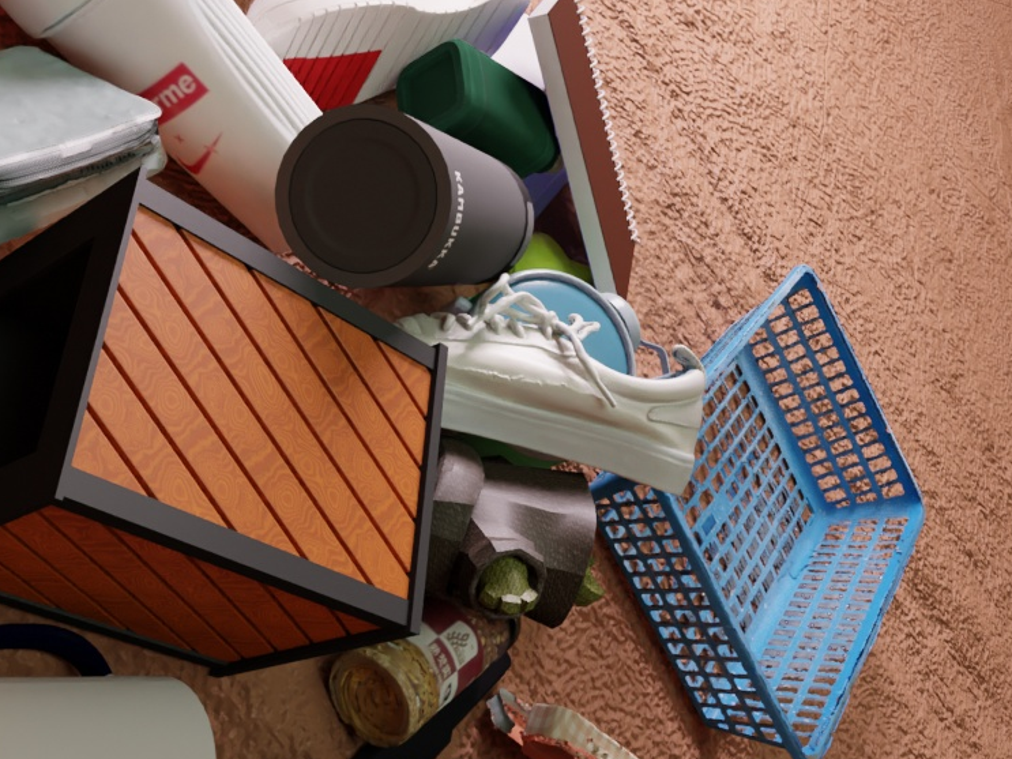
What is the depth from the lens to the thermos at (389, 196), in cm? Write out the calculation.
Edge pixels: (275, 199), (532, 199)
Real span parallel to the image plane ≈ 13.8 cm
Span in the image = 532 − 275 = 257 px
Focal length ≈ 1250 px
Depth = focal length × real span / span in the image = 1250 × 13.8 / 257 = 67.1 cm
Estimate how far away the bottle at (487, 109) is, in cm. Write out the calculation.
Edge pixels: (402, 70), (559, 156)
Real span parallel to the image plane ≈ 11.8 cm
Span in the image = √((559 − 402)² + (156 − 70)²) = 179 px
Depth = focal length × real span / span in the image = 1250 × 11.8 / 179 = 82.4 cm
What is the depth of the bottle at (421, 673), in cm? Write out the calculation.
Edge pixels: (362, 742), (503, 617)
Real span parallel to the image plane ≈ 10.2 cm
Span in the image = √((503 − 362)² + (742 − 617)²) = 188 px
Depth = focal length × real span / span in the image = 1250 × 10.2 / 188 = 67.8 cm
